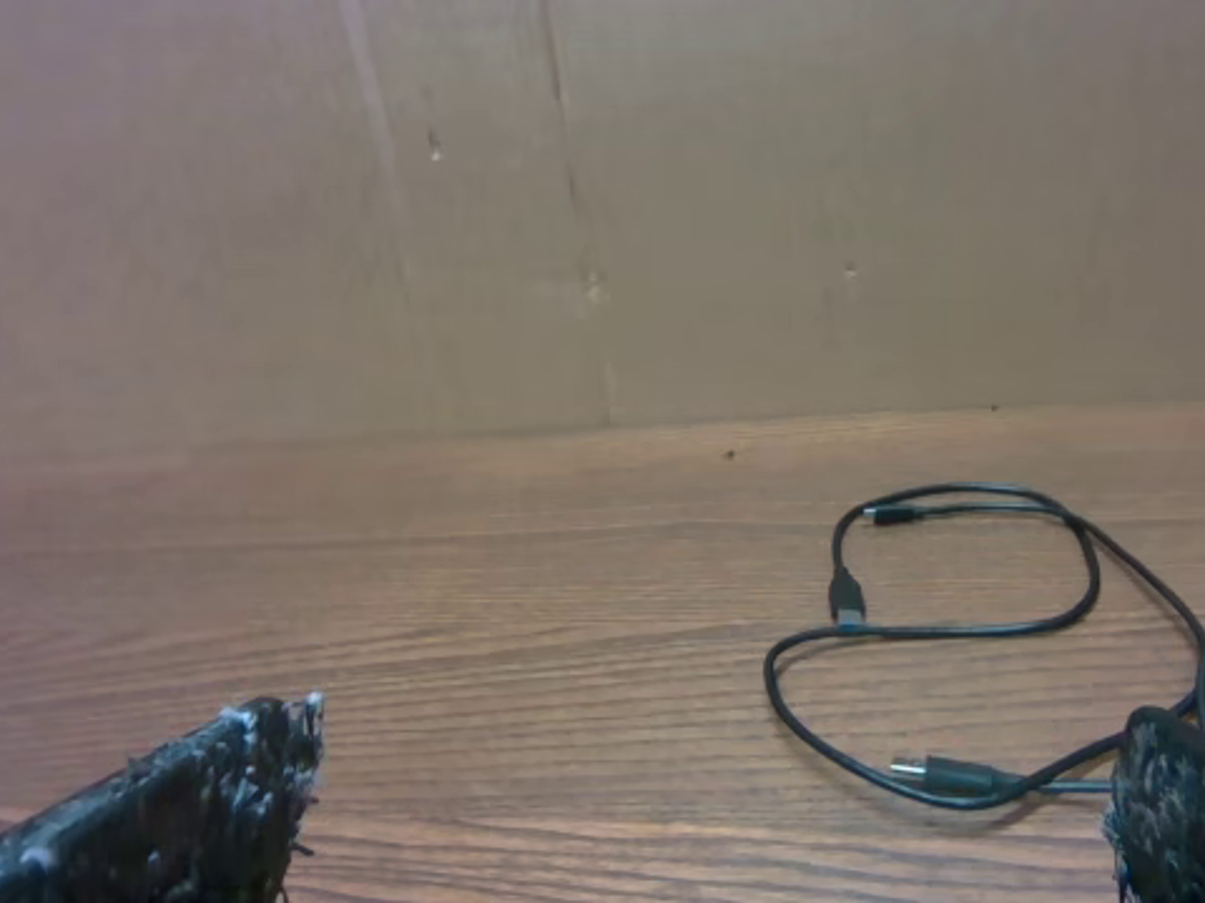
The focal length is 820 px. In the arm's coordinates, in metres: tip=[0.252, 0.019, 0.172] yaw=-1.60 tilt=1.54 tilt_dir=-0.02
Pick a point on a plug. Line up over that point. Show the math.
Plug: at (935, 776)
Spot straight below the gripper: below the image
Gap right in the image ≈ 0.061 m
Gap up in the image ≈ 0.152 m
Image right, in the arm's axes = (cos(yaw), sin(yaw)) = (cos(-1.60), sin(-1.60)) = (-0.029, -1.000)
Image up, in the arm's axes = (-sin(yaw), cos(yaw)) = (1.000, -0.029)
Move = gap right × image right + gap up × image up = 0.061 × (-0.029, -1.000) + 0.152 × (1.000, -0.029) = (0.150, -0.065) m
Target = tip + move = (0.252, 0.019) + (0.150, -0.065) = (0.402, -0.046) m
Distance to move = √(0.150² + (-0.065)²) = 0.163 m
Lined up before the move (within 0.02 m)? 0.163 ≥ 0.02, so no
